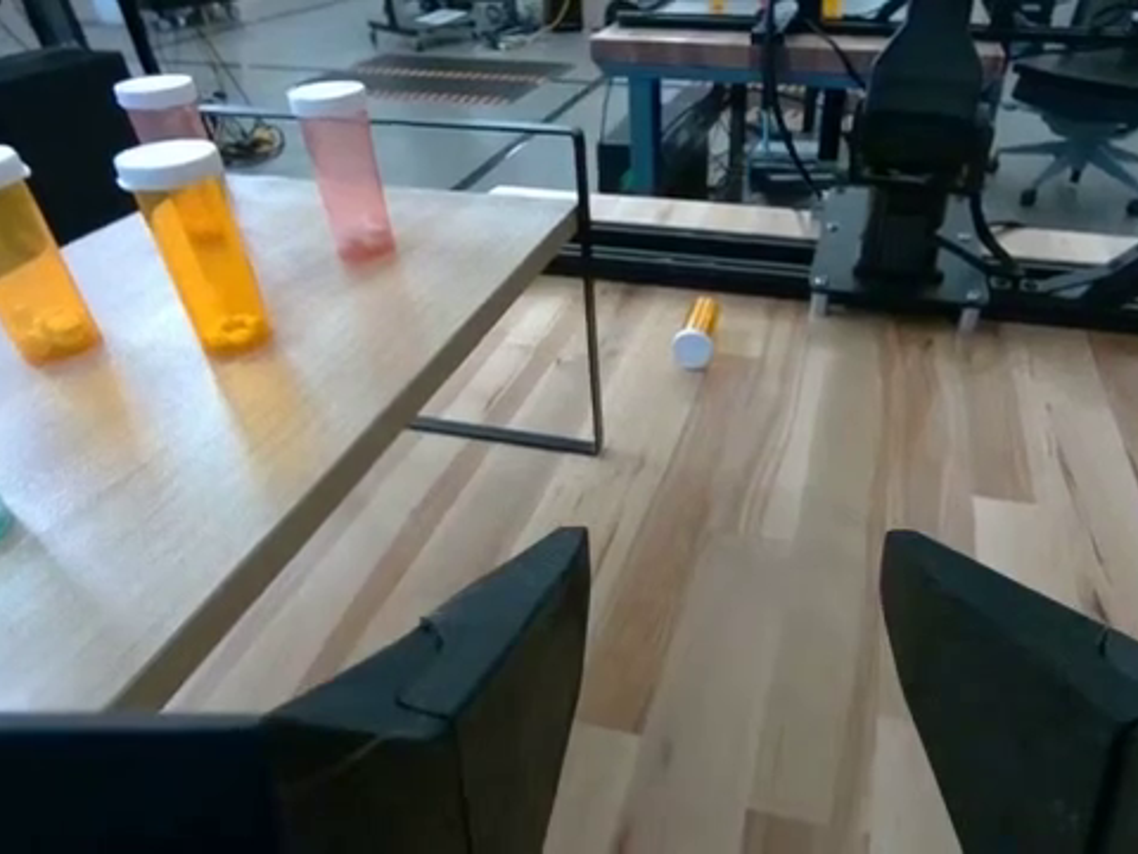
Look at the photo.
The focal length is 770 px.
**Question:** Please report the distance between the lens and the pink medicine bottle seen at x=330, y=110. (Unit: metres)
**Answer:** 0.277

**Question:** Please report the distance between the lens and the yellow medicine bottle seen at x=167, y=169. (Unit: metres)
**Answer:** 0.214

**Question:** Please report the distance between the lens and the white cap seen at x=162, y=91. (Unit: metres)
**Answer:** 0.288

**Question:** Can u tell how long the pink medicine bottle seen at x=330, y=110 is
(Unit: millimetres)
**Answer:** 66

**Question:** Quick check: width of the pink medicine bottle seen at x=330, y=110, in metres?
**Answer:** 0.023

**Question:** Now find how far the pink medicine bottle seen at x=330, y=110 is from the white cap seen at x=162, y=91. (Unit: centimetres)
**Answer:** 7.1

